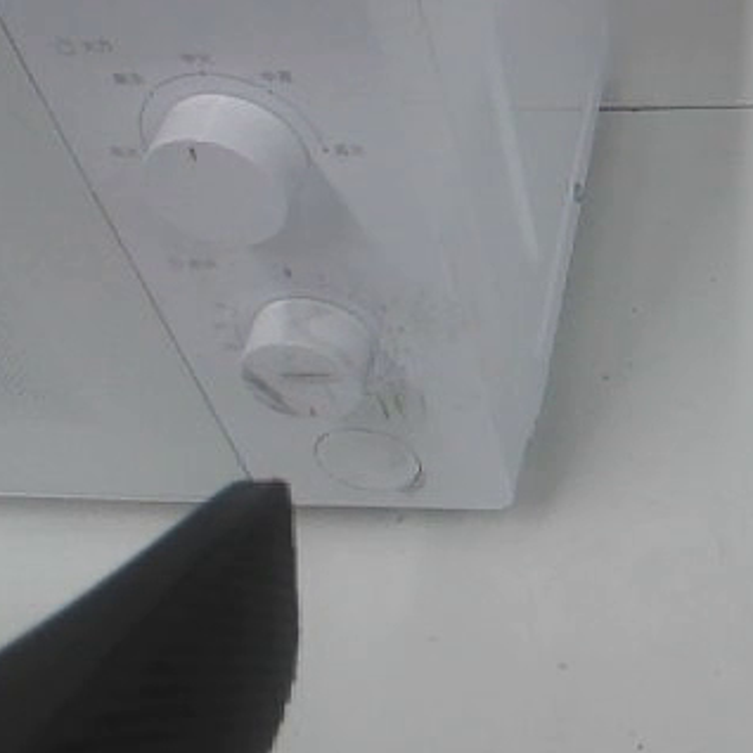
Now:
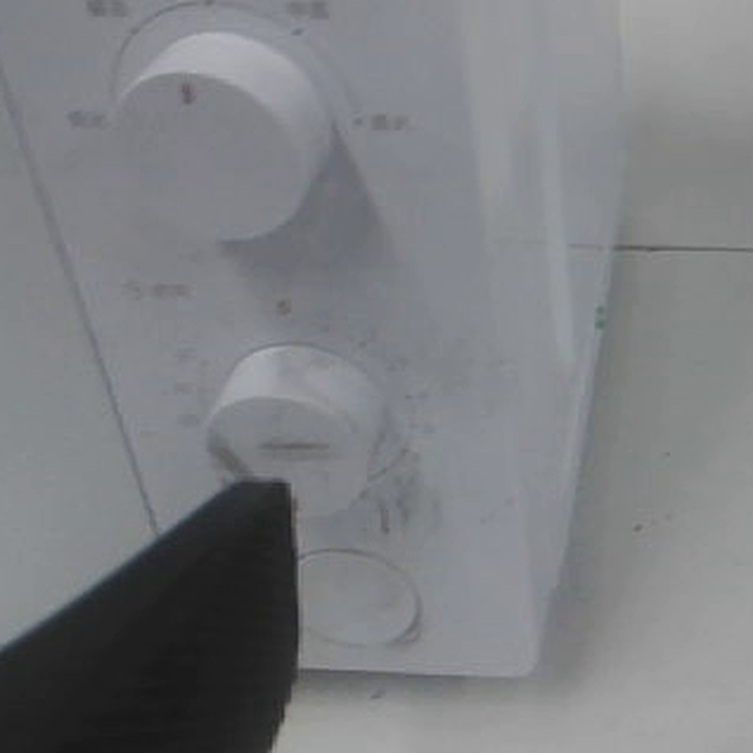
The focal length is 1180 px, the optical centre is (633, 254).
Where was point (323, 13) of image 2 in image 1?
[288, 80]
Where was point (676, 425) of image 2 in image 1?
[643, 285]
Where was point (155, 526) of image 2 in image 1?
[215, 413]
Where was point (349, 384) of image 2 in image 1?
[343, 326]
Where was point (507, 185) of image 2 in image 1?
[453, 171]
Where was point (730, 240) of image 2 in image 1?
[705, 99]
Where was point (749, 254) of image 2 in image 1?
[721, 113]
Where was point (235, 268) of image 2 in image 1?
[248, 247]
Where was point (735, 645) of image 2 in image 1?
[675, 476]
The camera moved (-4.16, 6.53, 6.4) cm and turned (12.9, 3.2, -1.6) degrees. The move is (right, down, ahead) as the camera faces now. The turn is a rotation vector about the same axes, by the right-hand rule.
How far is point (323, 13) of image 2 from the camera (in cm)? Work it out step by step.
Match in image 1: (288, 80)
Lens distortion: small
Corrected for the turn = (288, 80) rotated by (-12.9, -3.2, 1.6) degrees = (220, 336)
Shift in y = 336 - 13 = 323 px
Pixels from centre = 336 - 254 = 82 px
Depth = (focal length * move down - pixels from centre * move ahead) / shift = (1180 * 6.53 - 82 * 6.4) / 323 = (7705.4 - 524.8) / 323 = 7180.6 / 323 = 22.2 cm
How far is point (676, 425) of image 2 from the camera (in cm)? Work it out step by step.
Match in image 1: (643, 285)
Lens distortion: small
Corrected for the turn = (643, 285) rotated by (-12.9, -3.2, 1.6) degrees = (571, 557)
Shift in y = 557 - 425 = 132 px
Pixels from centre = 557 - 254 = 303 px
Depth = (focal length * move down - pixels from centre * move ahead) / shift = (1180 * 6.53 - 303 * 6.4) / 132 = (7705.4 - 1939.2) / 132 = 5766.2 / 132 = 43.7 cm
